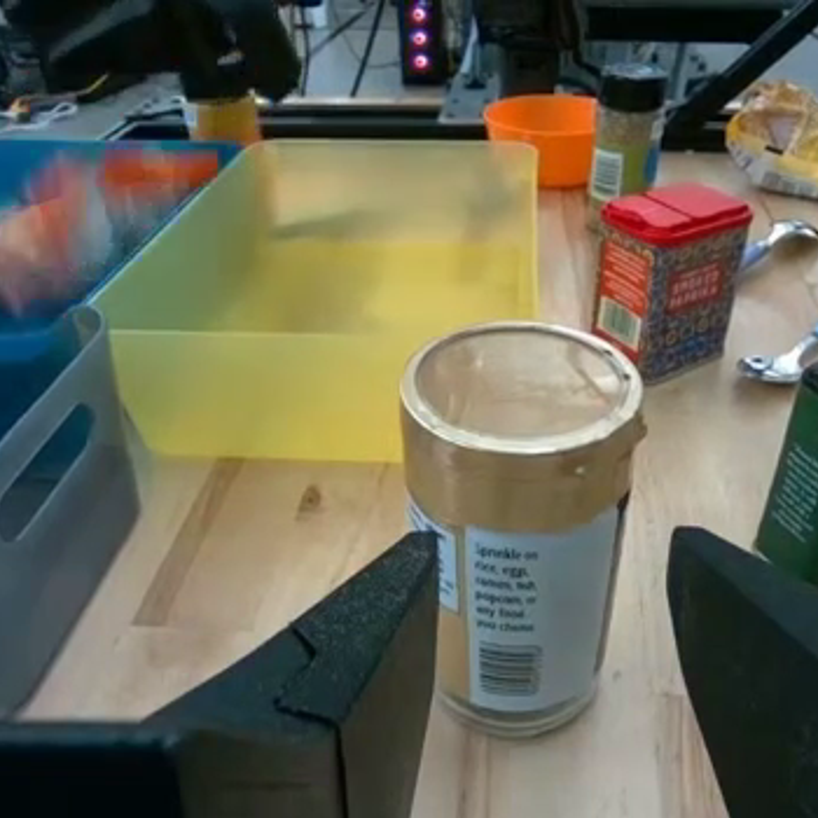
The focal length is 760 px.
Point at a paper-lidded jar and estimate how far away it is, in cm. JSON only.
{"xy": [517, 527], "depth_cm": 17.4}
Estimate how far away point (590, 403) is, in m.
0.179
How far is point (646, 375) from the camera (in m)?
0.380
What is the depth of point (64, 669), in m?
0.248
